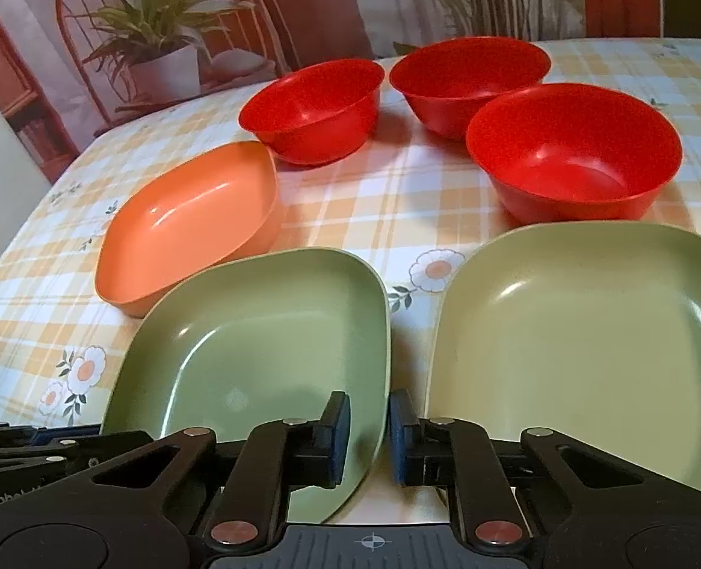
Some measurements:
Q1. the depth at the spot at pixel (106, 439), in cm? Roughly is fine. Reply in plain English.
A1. The depth is 15cm.

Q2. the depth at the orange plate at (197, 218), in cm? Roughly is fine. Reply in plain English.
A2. The depth is 34cm.

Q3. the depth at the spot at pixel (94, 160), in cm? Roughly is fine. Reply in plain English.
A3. The depth is 55cm.

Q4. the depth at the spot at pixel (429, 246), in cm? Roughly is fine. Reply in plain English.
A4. The depth is 25cm.

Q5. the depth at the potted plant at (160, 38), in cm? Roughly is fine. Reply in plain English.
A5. The depth is 58cm.

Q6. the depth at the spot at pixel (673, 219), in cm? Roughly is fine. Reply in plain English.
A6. The depth is 21cm.

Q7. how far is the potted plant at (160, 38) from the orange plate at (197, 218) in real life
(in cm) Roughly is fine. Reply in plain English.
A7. It's about 45cm.

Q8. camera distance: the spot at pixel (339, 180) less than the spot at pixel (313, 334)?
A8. No.

